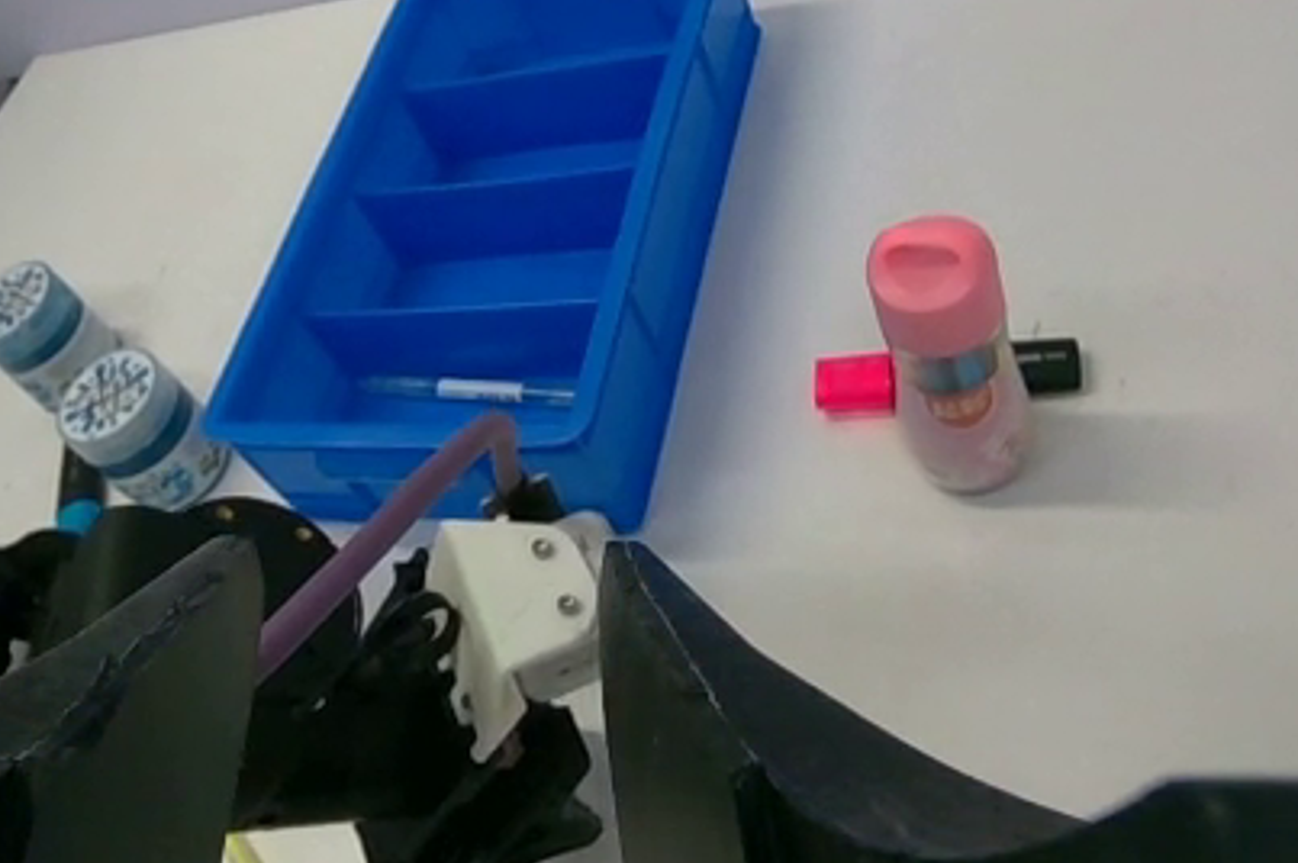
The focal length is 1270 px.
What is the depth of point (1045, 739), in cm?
43.7
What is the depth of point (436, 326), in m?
0.617
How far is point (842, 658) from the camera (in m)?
0.484
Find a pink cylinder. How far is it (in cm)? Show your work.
Position in the image: (935, 278)
Edges: (896, 367), (1009, 342)
Apparent size = √((1009 − 896)² + (367 − 342)²) = 116 px
Actual size ≈ 3.9 cm
Distance = focal length × actual size / apparent size = 1270 × 3.9 / 116 = 42.7 cm
